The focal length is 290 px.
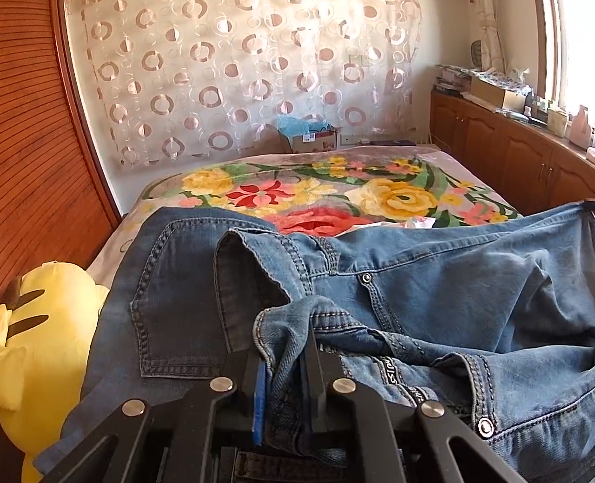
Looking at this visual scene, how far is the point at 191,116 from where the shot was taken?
164.6cm

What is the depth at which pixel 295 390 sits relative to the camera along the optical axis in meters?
0.090

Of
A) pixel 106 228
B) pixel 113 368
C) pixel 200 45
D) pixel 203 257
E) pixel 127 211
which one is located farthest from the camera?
pixel 127 211

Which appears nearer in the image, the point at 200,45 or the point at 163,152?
the point at 200,45

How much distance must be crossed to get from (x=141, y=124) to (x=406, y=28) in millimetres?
1907

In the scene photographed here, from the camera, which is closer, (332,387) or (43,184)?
(332,387)

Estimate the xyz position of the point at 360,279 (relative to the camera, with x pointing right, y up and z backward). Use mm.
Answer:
(46, -27, -201)

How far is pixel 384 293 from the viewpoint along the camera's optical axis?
0.195 m

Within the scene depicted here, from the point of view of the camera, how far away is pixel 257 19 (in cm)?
136.3

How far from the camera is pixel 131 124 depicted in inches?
62.10

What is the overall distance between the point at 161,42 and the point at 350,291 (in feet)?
6.256

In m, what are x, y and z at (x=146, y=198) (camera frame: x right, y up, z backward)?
(-0.606, 0.184, -1.037)

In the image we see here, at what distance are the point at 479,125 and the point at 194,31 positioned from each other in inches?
71.82

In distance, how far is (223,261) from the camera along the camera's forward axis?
182 mm

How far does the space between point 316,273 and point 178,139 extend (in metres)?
1.862

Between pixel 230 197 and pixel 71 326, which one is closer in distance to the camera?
pixel 71 326

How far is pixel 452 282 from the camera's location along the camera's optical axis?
0.202 meters

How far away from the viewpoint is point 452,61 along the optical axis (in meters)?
1.628

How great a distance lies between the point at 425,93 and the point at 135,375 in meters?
2.281

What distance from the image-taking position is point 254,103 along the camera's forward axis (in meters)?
1.683

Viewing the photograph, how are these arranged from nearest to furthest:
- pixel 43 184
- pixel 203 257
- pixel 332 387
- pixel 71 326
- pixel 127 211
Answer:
pixel 332 387 → pixel 203 257 → pixel 71 326 → pixel 43 184 → pixel 127 211

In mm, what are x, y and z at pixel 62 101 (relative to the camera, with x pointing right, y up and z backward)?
(-762, 489, -624)

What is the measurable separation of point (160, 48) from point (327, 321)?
6.340 ft
